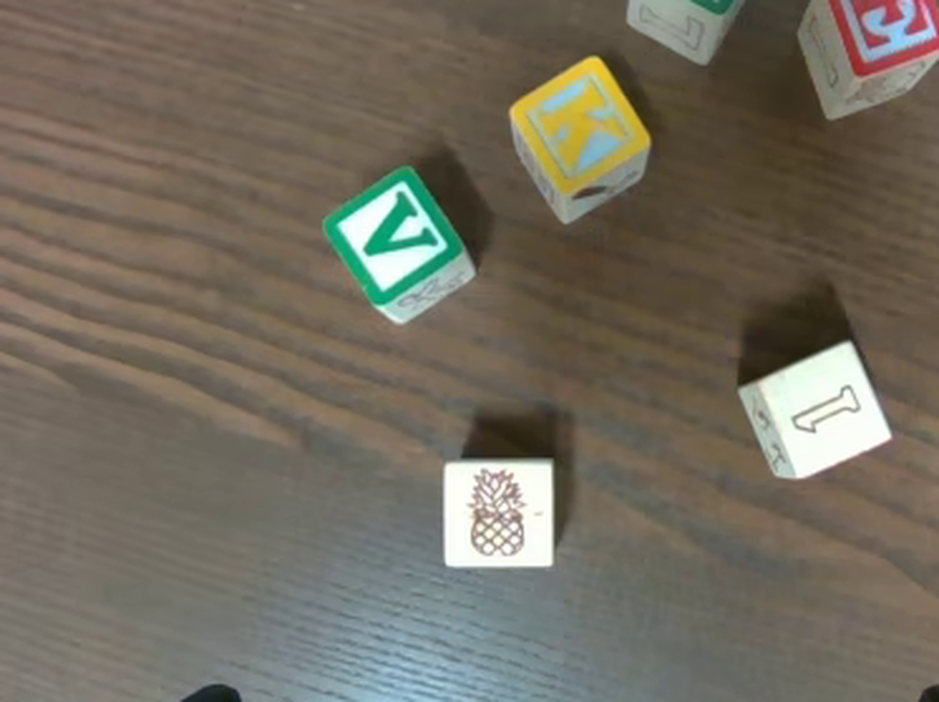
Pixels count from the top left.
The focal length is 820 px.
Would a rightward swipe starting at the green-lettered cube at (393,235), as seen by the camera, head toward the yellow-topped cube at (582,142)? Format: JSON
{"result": "yes"}
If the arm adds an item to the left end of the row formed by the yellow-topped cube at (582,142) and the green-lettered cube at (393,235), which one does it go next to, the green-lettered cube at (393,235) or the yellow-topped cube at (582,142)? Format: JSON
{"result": "the green-lettered cube"}
